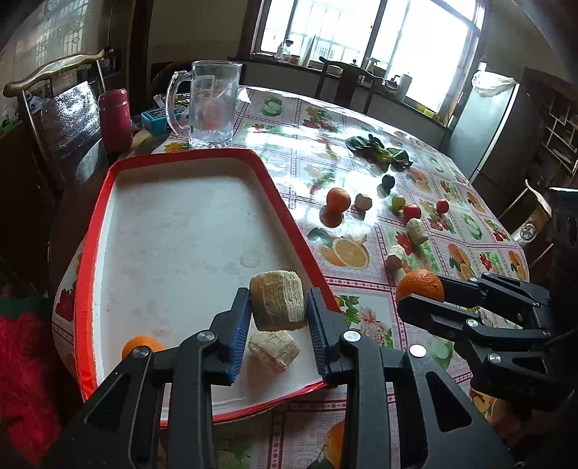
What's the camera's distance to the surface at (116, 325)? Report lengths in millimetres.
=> It's about 140 millimetres away.
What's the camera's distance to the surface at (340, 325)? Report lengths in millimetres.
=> The depth is 88 millimetres.
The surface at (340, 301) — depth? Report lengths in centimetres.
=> The camera is 21 centimetres from the surface at (340, 301).
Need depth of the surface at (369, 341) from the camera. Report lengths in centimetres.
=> Its depth is about 7 centimetres.
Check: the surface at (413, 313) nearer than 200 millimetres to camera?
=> Yes
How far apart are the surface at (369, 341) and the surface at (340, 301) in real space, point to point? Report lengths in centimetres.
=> About 14 centimetres.
